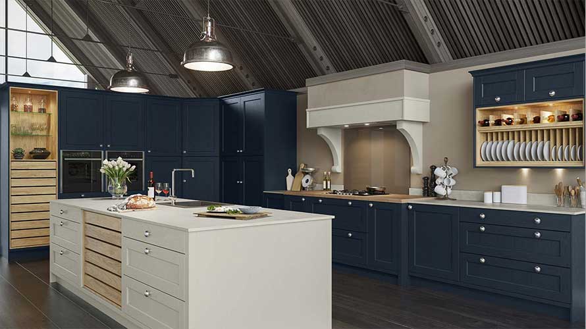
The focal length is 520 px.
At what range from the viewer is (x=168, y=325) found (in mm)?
3402

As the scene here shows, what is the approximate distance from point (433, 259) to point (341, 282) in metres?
1.01

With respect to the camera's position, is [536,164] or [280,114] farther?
[280,114]

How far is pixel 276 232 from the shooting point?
359cm

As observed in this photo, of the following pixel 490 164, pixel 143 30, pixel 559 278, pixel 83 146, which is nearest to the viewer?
pixel 559 278

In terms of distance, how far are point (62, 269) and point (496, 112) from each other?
463 centimetres

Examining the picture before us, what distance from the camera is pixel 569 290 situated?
14.0 feet

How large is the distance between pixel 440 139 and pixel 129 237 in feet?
11.9

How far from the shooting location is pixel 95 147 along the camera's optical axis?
752cm

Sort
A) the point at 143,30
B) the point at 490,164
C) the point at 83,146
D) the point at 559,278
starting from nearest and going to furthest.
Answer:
1. the point at 559,278
2. the point at 490,164
3. the point at 83,146
4. the point at 143,30

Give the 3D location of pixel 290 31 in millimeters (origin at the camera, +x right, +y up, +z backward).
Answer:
(-41, 1841, -7246)

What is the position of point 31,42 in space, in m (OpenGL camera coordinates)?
(-5.53, 2.58, -11.04)

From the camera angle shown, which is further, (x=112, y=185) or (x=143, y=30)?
(x=143, y=30)

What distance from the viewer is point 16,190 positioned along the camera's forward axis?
6.92m

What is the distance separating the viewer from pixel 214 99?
8.41 metres

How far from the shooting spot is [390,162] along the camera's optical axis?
6457 millimetres

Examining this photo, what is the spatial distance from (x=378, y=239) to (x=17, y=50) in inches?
355

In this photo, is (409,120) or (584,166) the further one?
(409,120)

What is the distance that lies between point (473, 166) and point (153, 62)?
6796mm

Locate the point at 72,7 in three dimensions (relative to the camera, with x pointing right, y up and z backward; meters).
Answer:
(-4.30, 3.07, -10.20)

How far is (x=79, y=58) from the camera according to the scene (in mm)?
11703

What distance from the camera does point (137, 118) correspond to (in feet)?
26.0

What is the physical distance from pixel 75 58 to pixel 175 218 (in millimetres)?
9346
